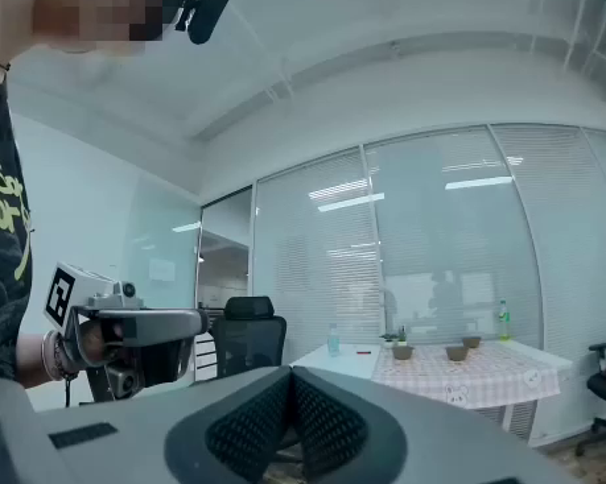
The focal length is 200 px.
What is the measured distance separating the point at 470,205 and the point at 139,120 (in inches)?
133.75

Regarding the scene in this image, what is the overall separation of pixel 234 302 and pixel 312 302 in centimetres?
57.0

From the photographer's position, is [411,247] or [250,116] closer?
[411,247]

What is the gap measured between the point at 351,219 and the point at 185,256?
6.004 ft

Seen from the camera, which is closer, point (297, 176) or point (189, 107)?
point (297, 176)

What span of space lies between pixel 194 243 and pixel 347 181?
1.850m

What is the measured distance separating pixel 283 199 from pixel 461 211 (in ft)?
4.663

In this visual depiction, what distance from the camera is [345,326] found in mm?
1276

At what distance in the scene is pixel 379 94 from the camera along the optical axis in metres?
1.682

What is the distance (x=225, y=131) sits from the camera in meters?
2.705

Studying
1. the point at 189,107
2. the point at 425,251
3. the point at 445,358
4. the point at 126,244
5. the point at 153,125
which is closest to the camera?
the point at 445,358

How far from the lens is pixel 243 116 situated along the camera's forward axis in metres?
2.541

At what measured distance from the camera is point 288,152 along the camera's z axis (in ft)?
6.424

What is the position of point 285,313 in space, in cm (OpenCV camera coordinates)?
(-13.6, 56.4, 149.9)

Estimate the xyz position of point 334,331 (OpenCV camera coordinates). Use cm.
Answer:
(16.9, 46.4, 95.8)

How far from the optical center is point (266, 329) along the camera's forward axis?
48.81 inches

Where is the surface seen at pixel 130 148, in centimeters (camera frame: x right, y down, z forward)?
(-186.8, -110.2, 169.9)

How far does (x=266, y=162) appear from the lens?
206.2cm

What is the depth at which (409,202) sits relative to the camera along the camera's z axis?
1332 millimetres

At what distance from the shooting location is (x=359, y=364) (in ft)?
2.535

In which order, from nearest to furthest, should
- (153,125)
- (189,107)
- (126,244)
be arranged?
(126,244), (153,125), (189,107)

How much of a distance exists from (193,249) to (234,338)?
1.439 m
